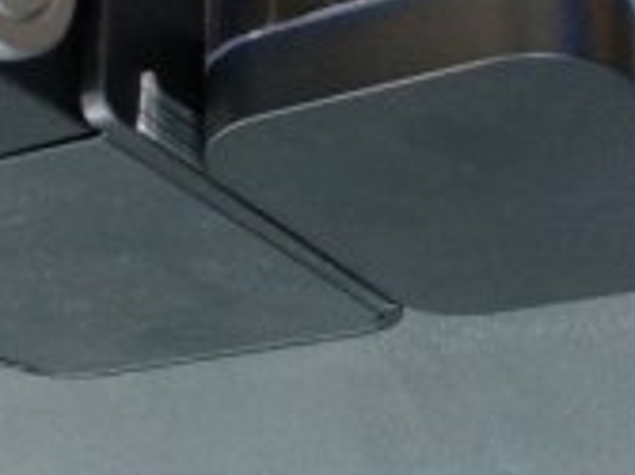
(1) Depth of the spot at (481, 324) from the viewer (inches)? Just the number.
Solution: 15.5
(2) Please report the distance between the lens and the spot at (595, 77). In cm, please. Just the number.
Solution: 18.3
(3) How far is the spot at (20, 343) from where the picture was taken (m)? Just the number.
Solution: 0.310
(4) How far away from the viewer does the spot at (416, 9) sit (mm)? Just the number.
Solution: 187
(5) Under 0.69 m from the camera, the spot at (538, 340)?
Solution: yes
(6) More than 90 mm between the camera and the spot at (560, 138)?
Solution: yes
